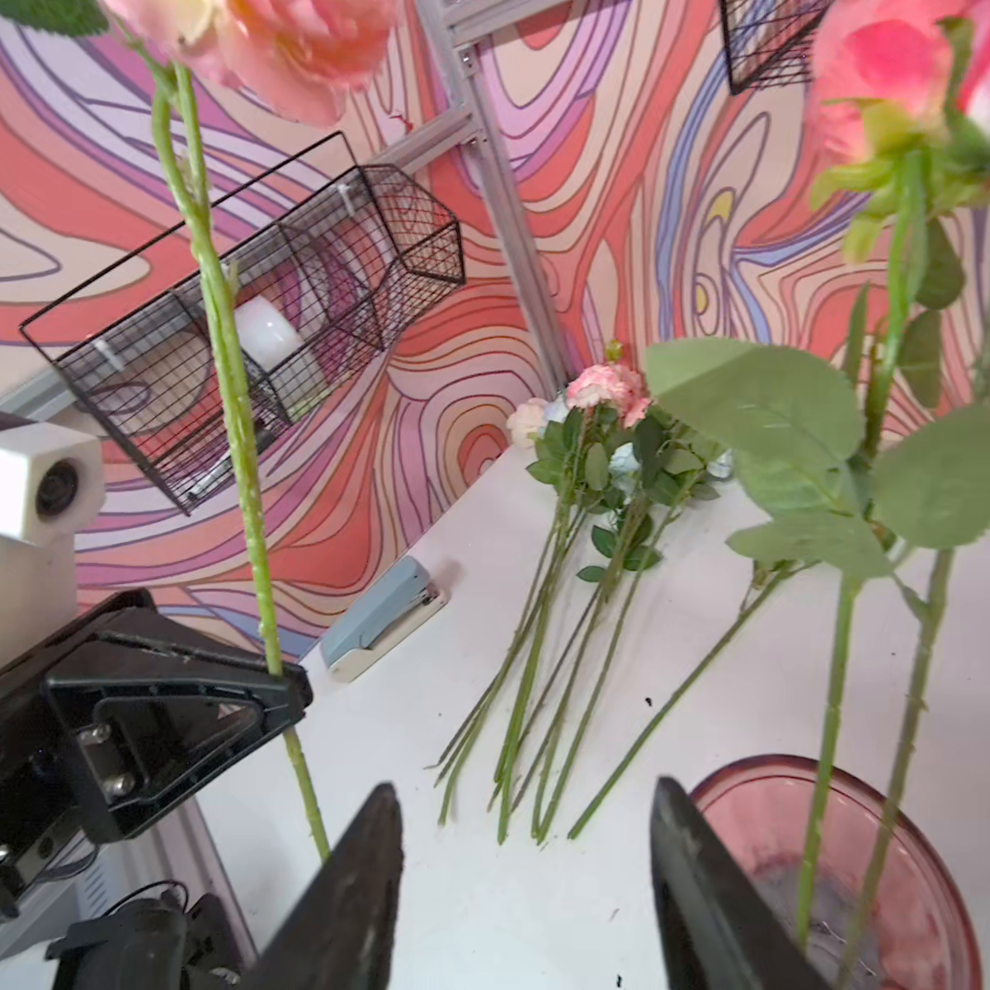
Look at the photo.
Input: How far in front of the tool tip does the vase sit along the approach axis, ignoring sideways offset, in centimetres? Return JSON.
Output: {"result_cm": 3.8}
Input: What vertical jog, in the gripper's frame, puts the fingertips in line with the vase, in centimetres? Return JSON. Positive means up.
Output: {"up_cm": -12.1}
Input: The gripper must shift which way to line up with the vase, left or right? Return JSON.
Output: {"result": "right"}
